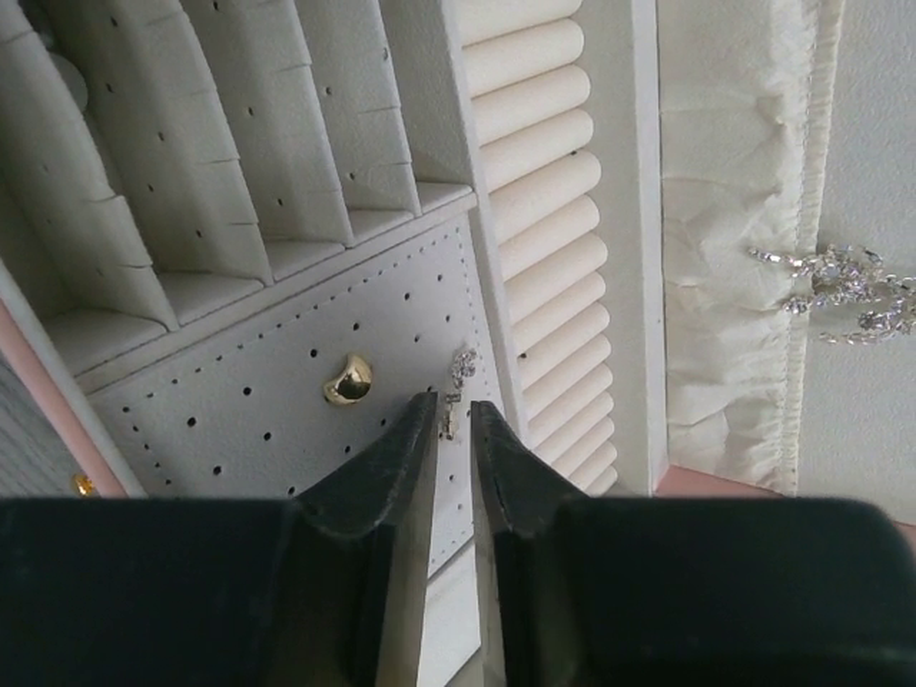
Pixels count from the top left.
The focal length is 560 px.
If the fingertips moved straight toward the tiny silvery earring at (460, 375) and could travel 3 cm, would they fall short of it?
No
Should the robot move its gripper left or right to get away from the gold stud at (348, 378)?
Right
